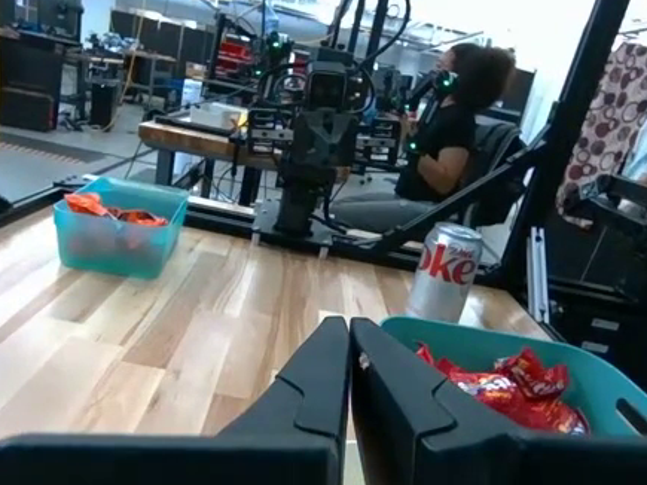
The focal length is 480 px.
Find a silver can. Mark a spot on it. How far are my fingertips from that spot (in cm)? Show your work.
Where the fingertips would meet: pixel (352, 342), depth ≈ 11.0 cm
Silver can: pixel (451, 252), depth ≈ 54.3 cm
Forward = object depth - fingertip depth = 54.3 - 11.0 = 43.3 cm
Right of the fingertips ≈ 15.1 cm
Down from the fingertips ≈ -2.6 cm
Straight-line distance = √(forward² + right² + down²) = √(43.3² + 15.1² + (-2.6)²) = 45.9 cm
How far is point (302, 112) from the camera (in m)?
0.604
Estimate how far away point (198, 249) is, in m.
0.679
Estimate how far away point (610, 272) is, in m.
2.625
